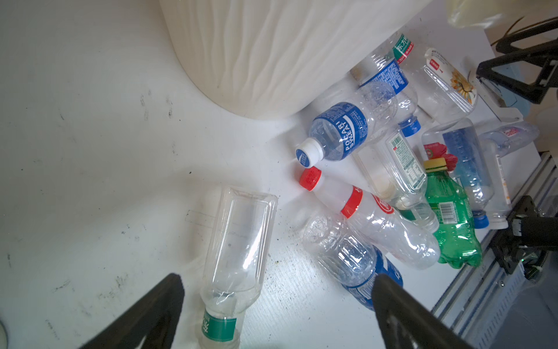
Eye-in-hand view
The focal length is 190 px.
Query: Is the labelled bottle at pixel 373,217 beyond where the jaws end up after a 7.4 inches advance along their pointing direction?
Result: no
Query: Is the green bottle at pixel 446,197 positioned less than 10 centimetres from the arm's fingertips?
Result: no
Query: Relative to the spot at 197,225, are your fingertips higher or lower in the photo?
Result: In the photo, the fingertips appear lower than the spot at 197,225.
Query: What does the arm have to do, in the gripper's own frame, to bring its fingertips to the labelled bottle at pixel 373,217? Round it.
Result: Move 5 inches to the right, 3 inches down and 5 inches forward.
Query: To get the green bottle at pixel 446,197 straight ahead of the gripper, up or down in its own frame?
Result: In the end effector's frame, pointing straight at the green bottle at pixel 446,197 requires the gripper to move down.
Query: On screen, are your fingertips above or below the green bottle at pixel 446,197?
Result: In the frame, the fingertips are below the green bottle at pixel 446,197.
